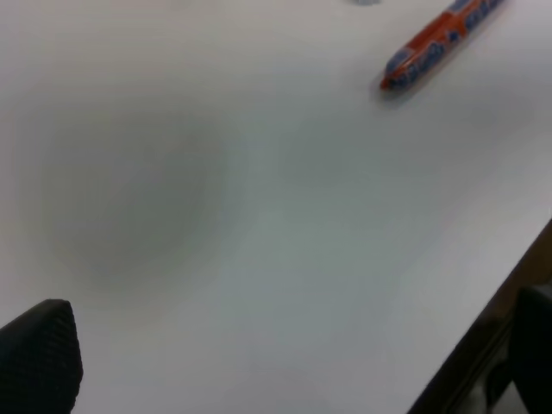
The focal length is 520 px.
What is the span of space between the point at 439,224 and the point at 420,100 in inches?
4.25

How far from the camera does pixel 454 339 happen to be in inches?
14.14

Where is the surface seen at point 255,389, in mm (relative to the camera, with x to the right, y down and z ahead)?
(-15, 122, 354)

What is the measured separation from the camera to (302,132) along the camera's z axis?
425mm

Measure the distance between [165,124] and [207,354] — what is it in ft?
0.620

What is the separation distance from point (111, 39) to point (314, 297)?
291 mm

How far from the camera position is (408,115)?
426 millimetres

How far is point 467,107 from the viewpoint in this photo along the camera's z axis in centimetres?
42.6

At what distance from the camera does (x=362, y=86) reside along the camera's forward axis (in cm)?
43.9

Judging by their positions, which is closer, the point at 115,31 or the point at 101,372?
the point at 101,372

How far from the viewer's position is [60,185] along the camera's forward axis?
1.372 ft

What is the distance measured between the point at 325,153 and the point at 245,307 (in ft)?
0.448

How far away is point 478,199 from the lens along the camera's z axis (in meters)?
0.396

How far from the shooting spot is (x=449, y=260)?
379mm

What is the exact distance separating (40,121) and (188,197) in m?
0.146

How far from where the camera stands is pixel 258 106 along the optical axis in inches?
17.19

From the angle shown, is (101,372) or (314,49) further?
(314,49)

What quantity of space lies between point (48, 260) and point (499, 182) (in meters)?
0.343

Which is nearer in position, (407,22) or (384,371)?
(384,371)

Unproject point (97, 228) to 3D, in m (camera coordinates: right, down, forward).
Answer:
(-0.138, 0.015, 0.403)

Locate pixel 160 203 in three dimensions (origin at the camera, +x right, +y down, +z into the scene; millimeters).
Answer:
(-91, -3, 409)
